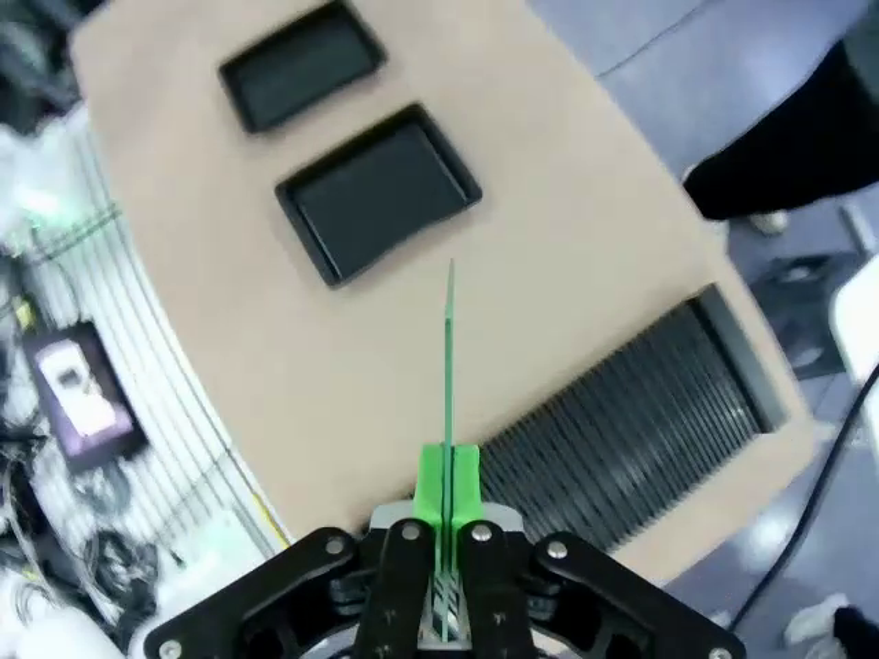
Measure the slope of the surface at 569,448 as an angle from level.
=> 1°
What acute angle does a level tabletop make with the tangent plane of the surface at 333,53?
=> 0°
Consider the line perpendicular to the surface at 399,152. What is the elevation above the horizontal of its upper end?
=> 88°
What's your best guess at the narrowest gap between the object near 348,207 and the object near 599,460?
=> 21.2 cm
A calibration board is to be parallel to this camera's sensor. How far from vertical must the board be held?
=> 85°
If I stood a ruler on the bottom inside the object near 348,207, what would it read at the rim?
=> 2.8 cm
